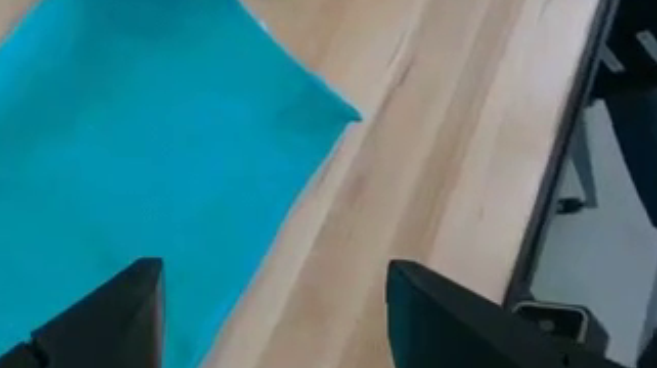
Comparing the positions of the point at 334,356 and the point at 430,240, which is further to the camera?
the point at 430,240

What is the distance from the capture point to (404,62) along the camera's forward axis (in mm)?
387

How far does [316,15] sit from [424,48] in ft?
0.268

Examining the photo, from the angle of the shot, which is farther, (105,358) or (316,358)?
(316,358)

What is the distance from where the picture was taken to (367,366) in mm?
346

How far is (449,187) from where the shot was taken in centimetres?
40.0

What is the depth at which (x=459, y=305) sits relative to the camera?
0.090 m

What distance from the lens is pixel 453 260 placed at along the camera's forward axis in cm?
39.7

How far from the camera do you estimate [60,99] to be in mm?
249

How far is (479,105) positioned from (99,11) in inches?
9.82

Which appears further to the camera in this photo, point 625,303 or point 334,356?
point 625,303

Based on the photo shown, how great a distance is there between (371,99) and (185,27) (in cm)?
11.8

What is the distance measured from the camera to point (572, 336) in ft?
1.240

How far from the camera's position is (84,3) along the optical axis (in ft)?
0.855

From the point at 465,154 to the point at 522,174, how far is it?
5.6cm

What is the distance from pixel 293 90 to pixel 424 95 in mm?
98

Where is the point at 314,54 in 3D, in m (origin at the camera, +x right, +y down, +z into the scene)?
(-0.008, -0.067, 0.343)

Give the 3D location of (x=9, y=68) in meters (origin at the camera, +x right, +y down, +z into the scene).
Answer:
(-0.122, -0.044, 0.236)

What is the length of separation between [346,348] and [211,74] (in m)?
0.151

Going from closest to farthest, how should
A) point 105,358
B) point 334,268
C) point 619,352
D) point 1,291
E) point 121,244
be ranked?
point 105,358 → point 1,291 → point 121,244 → point 334,268 → point 619,352

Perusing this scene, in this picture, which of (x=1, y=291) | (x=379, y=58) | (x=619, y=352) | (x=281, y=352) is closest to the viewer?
(x=1, y=291)

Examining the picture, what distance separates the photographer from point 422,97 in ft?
1.292

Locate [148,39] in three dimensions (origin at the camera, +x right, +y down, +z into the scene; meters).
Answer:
(-0.078, -0.063, 0.279)
